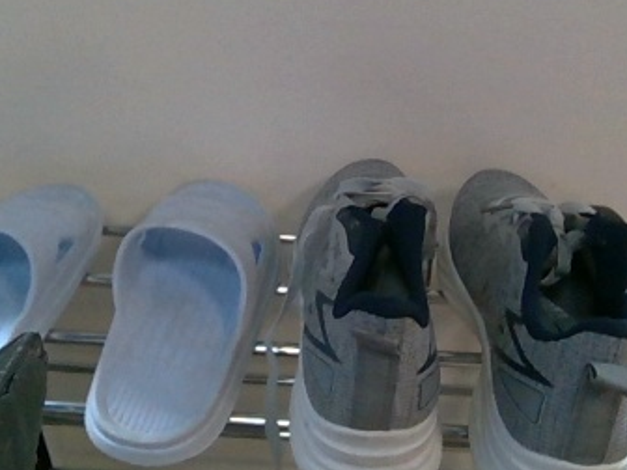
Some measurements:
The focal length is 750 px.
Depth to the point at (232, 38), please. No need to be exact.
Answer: Around 0.52 m
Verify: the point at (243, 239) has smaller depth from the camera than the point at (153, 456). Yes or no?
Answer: No
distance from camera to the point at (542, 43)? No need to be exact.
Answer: Around 0.51 m
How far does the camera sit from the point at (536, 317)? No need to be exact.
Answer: Around 0.37 m
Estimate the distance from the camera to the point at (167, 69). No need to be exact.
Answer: Around 0.53 m
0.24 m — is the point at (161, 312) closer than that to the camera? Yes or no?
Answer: No
